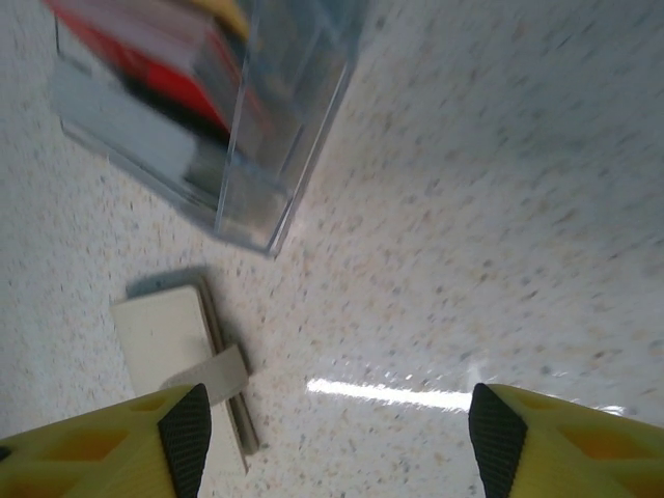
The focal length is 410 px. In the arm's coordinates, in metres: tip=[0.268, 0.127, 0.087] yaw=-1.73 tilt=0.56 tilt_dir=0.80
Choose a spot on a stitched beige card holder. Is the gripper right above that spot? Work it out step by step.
Stitched beige card holder: pixel (167, 337)
Where the gripper would land: (430, 311)
Error right in the picture: about -0.135 m
Error up in the picture: about -0.027 m
Picture right, in the arm's axes = (cos(yaw), sin(yaw)) = (cos(-1.73), sin(-1.73)) = (-0.159, -0.987)
Picture up, in the arm's axes = (-sin(yaw), cos(yaw)) = (0.987, -0.159)
Move = error right * picture right + error up * picture up = -0.135 * (-0.159, -0.987) + (-0.027) * (0.987, -0.159) = (-0.005, 0.138) m
Goal = tip + move = (0.268, 0.127) + (-0.005, 0.138) = (0.263, 0.265) m
Distance to move = sqrt((-0.005)^2 + 0.138^2) = 0.138 m
Lined up (within 0.02 m)? 0.138 >= 0.02, so no
